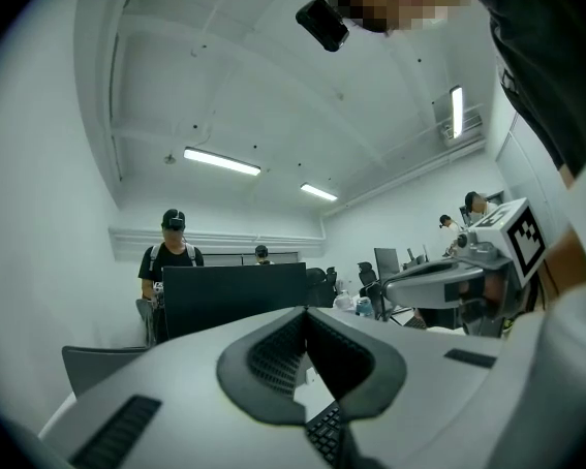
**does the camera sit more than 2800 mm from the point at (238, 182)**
Yes

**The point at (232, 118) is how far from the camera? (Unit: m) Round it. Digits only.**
2.06

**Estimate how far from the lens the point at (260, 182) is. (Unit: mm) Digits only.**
3651

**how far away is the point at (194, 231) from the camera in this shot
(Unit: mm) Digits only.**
2763

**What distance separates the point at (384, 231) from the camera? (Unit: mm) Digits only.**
3741

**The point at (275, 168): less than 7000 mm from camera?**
Yes

